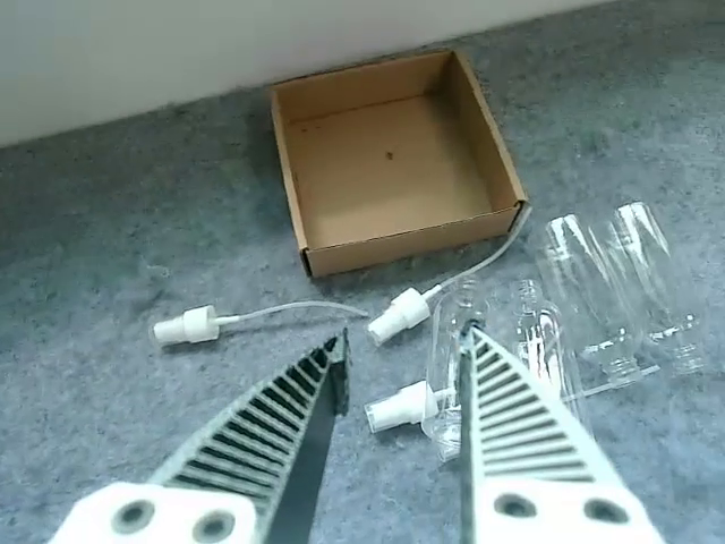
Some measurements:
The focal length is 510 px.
<question>Of the bottles seen at (583, 282) and the cardboard box seen at (391, 170), which one is farther from the camera?</question>
<answer>The cardboard box lies farther out.</answer>
<question>Measure the cardboard box seen at (391, 170) to the bottles seen at (583, 282), straight line.</question>
<answer>It comes to 16.6 cm.</answer>
<question>Could a parallel gripper set to 29 cm close around the cardboard box seen at (391, 170)? Yes or no?</question>
<answer>Yes</answer>
